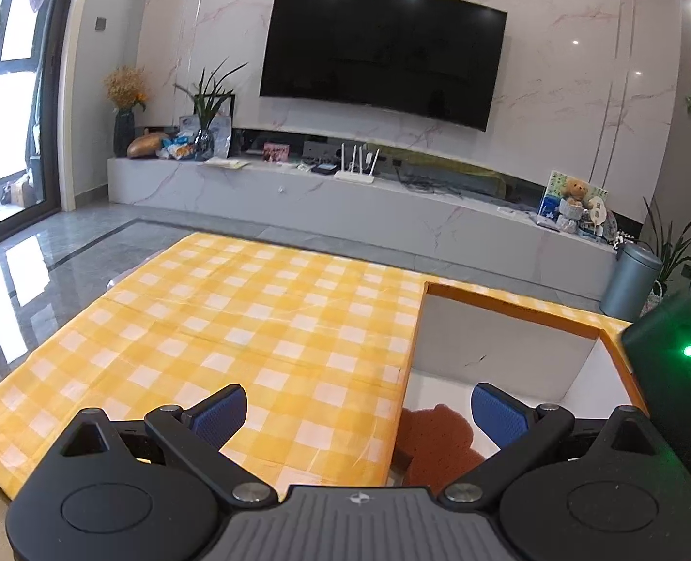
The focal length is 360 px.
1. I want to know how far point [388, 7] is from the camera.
approx. 4.7ft
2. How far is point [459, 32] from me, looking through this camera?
approx. 4.6ft
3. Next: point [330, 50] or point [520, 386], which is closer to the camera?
point [520, 386]
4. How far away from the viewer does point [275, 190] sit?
approx. 6.0ft
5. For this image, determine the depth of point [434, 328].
approx. 1.2ft
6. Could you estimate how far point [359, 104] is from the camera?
approx. 5.5ft
